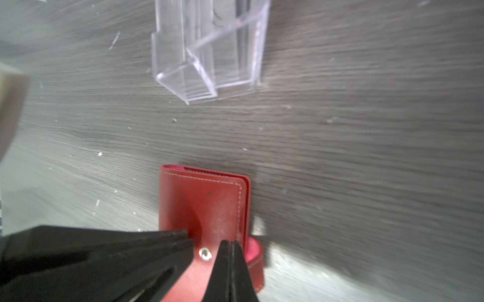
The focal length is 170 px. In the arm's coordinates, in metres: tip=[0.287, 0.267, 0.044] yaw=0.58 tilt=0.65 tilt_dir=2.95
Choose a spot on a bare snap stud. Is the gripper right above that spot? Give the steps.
Bare snap stud: at (204, 254)
Spot straight below the gripper: (243, 234)
Gap right in the picture ≈ -0.025 m
Gap up in the picture ≈ -0.014 m
Picture right, in the arm's axes = (cos(yaw), sin(yaw)) = (cos(0.58), sin(0.58)) = (0.836, 0.548)
Picture up, in the arm's axes = (-sin(yaw), cos(yaw)) = (-0.548, 0.836)
Move = gap right · picture right + gap up · picture up = -0.025 · (0.836, 0.548) + (-0.014) · (-0.548, 0.836) = (-0.013, -0.025) m
Target = tip + move = (0.287, 0.267) + (-0.013, -0.025) = (0.274, 0.242) m
Length of the move = √((-0.013)² + (-0.025)²) = 0.028 m
Lined up (within 0.02 m)? 0.028 ≥ 0.02, so no
